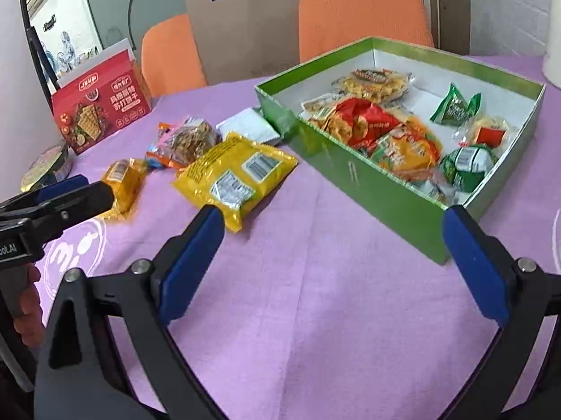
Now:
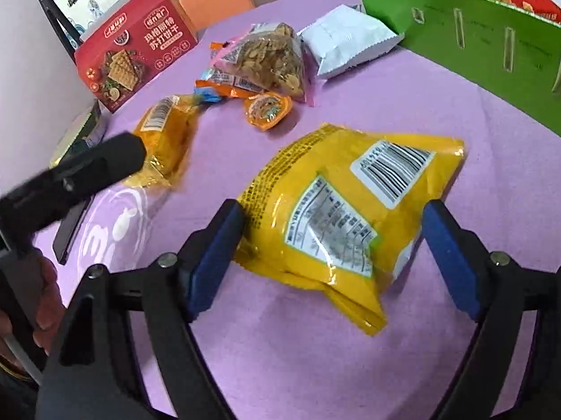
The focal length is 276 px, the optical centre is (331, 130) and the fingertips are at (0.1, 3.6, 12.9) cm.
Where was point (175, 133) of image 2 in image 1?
[129, 185]
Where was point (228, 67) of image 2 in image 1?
[167, 148]
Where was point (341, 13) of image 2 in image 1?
[246, 115]
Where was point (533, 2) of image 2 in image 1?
[369, 115]
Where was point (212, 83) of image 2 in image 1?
[157, 155]
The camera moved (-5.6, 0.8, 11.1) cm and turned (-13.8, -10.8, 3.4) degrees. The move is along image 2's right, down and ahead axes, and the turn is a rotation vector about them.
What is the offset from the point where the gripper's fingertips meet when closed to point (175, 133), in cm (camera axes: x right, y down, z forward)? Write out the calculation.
Match in image 1: (129, 185)
Lens distortion: too large to triangulate
Estimated depth ≈ 22.2 cm
Right of the camera ≈ -14.2 cm
Down from the camera ≈ 0.2 cm
From the fingertips = (right, down, depth) − fingertips = (-14.2, 0.2, 22.2) − (0.1, 3.6, 12.9) = (-14.3, -3.4, 9.3) cm
Would the fingertips close on that exact spot? no
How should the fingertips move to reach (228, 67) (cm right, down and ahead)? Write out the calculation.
Match in image 1: (167, 148)
Lens distortion: too large to triangulate
Estimated depth ≈ 19.3 cm
Right of the camera ≈ -7.7 cm
Down from the camera ≈ -4.8 cm
From the fingertips = (right, down, depth) − fingertips = (-7.7, -4.8, 19.3) − (0.1, 3.6, 12.9) = (-7.8, -8.4, 6.4) cm
Would the fingertips close on that exact spot? no
